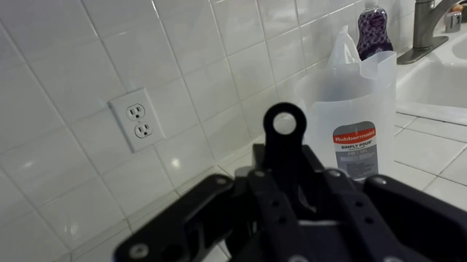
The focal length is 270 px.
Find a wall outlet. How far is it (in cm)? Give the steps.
Pixel: (132, 106)
Opposite edges: (126, 94), (149, 145)
Size in the image = sqrt((149 - 126)**2 + (145 - 94)**2) = 56 px
Real size ~ 11.1 cm
Depth = focal length * real size / size in the image = 270 * 11.1 / 56 = 53.5 cm
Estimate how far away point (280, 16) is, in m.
0.634
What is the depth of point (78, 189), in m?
0.493
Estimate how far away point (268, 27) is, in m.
0.624
